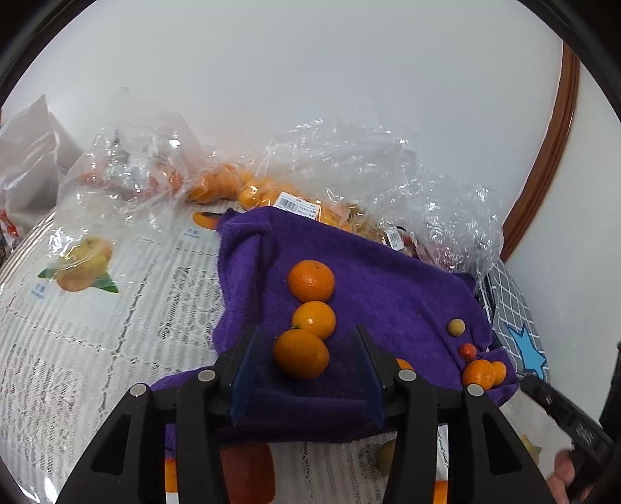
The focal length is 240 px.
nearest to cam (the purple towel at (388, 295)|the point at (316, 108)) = the purple towel at (388, 295)
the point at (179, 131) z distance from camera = 20.6cm
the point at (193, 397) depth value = 6.2cm
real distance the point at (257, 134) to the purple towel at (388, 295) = 30.6cm
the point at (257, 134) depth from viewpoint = 32.9cm
